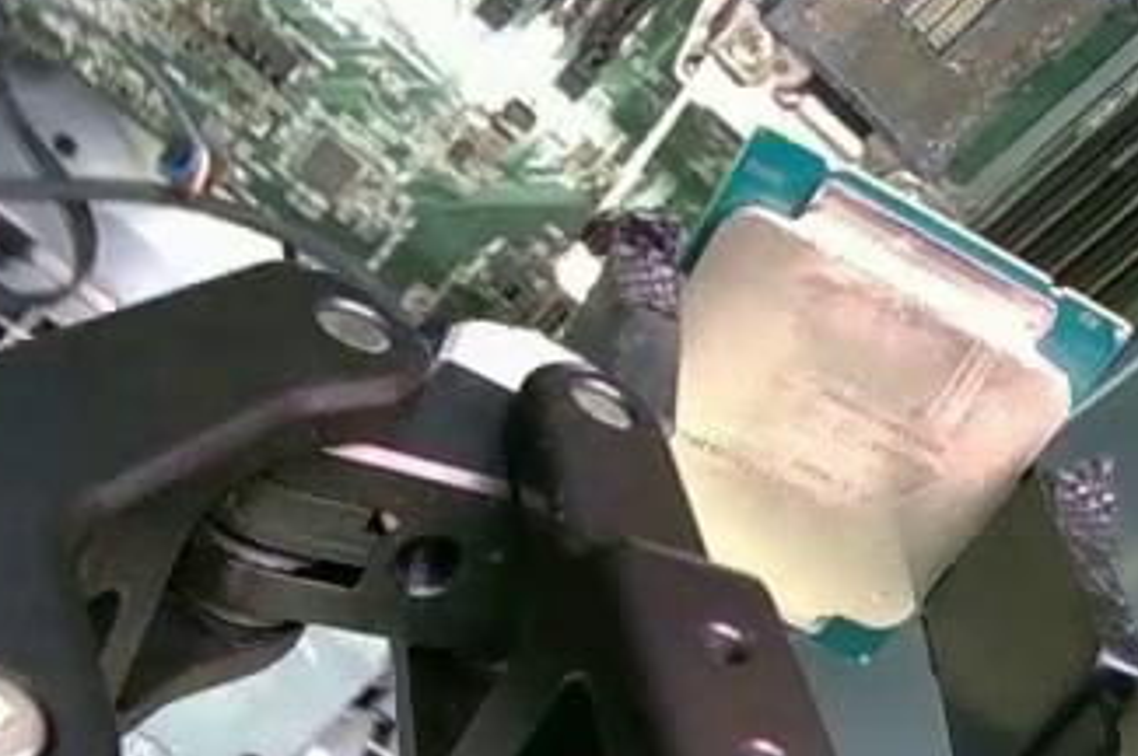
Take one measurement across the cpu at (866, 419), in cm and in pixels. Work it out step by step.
Actual span ≈ 4.1 cm
Endpoints: (681, 313), (1003, 498)
Span in the image = √((1003 − 681)² + (498 − 313)²) = 371 px
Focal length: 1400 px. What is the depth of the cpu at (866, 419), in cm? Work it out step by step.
Distance from the camera = focal length × actual span ÷ span in the image = 1400 × 4.1 ÷ 371 = 15.5 cm
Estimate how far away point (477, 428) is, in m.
0.11
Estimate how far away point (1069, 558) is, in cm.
13.8
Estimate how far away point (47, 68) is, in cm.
31.3
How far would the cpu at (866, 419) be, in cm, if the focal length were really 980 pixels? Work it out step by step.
Distance from the camera = focal length × actual span ÷ span in the image = 980 × 4.1 ÷ 371 = 10.8 cm
